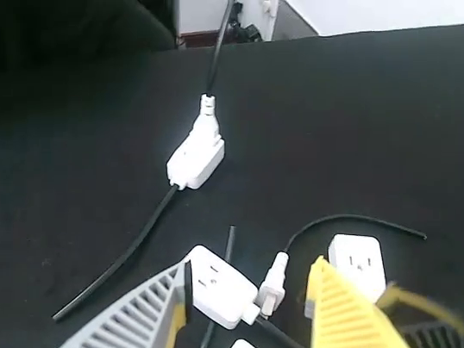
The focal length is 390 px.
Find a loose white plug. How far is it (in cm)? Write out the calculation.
Pixel: (272, 284)
Opposite edges: (265, 279), (285, 289)
Apparent size = √((285 - 265)² + (289 - 279)²) = 22 px
True size ≈ 1.3 cm
Distance from the camera = focal length · true size / apparent size = 390 · 1.3 / 22 = 23.0 cm
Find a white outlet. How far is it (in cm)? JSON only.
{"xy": [219, 289], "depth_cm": 23.5}
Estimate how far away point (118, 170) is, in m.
0.32
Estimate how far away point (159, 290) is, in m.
0.11
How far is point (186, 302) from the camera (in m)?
0.12
